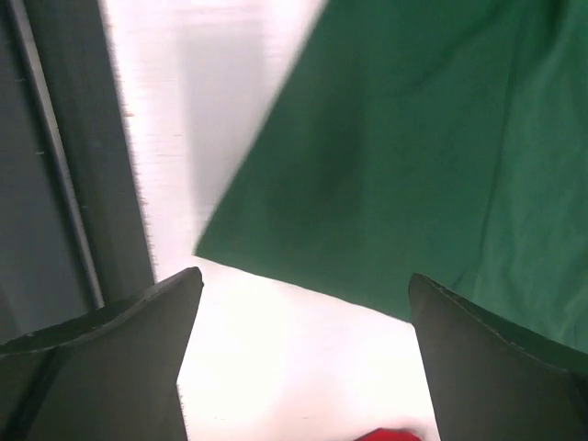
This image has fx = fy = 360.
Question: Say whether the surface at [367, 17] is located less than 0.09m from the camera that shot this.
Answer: No.

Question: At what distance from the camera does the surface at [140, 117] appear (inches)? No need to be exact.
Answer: 7in.

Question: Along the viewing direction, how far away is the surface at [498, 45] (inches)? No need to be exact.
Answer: 7in.

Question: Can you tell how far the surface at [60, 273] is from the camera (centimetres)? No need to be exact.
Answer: 19cm.

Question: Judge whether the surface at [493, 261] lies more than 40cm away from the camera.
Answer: No.

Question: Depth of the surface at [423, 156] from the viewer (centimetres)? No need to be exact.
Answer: 20cm.

